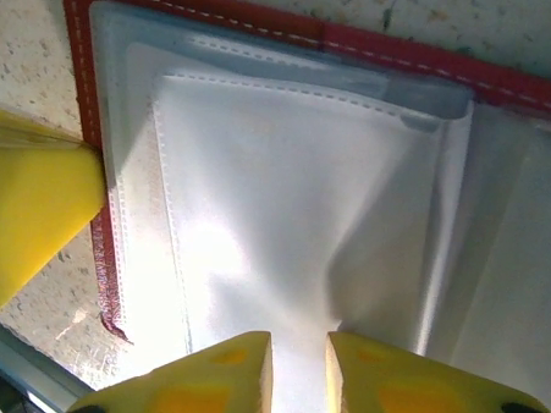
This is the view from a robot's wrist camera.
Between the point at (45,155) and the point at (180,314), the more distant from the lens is the point at (180,314).
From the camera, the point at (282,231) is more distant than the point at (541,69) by 28 millimetres.
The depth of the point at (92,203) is 110 millimetres.
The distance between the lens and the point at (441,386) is 70 millimetres.
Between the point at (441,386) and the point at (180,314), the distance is 72 millimetres.
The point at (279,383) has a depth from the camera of 112 millimetres.
